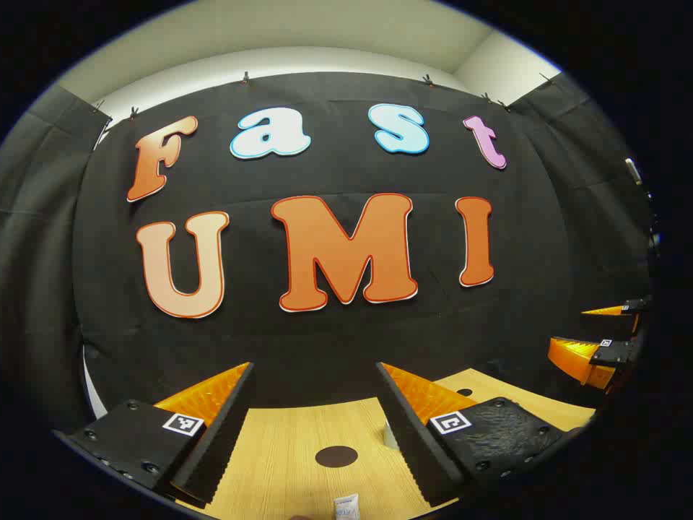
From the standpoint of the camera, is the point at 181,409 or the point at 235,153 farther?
the point at 235,153

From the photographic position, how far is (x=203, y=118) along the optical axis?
50.0 centimetres

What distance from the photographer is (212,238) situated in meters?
0.506

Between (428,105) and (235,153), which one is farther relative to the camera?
(428,105)

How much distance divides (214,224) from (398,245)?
477 mm

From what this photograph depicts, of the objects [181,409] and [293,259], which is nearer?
[181,409]

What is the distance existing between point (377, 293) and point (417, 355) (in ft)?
0.860

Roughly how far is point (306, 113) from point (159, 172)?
0.486m

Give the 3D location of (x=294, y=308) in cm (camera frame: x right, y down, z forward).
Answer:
(-12.2, 13.2, 53.3)

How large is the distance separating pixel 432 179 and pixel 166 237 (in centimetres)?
77.4

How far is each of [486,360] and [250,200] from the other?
0.968 metres

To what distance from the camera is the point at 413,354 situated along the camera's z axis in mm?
606

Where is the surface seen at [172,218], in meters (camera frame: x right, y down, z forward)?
(-0.464, -0.134, 0.488)

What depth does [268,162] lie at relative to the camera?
1.739 feet

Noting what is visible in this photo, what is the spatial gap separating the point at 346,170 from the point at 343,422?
0.752 m

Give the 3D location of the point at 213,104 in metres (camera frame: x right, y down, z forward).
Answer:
(-0.413, -0.604, 0.504)

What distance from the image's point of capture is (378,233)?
22.59 inches

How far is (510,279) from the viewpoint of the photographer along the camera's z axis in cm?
64.3

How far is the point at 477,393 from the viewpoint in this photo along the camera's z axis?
1.572 ft

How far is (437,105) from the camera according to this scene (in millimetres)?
630

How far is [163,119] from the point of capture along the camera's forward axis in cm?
47.5
